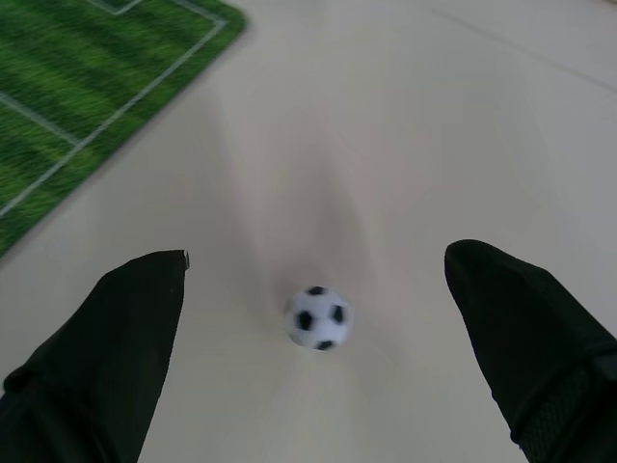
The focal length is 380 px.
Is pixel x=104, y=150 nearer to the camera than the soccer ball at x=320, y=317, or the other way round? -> The soccer ball at x=320, y=317.
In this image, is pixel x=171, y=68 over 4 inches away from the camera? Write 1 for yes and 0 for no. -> 1
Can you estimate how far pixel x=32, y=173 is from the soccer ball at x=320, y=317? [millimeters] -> 140 millimeters.
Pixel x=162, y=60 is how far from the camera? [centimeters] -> 20.8 centimeters.
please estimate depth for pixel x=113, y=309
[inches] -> 2.6 inches.
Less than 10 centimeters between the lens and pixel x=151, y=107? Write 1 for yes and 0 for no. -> 0
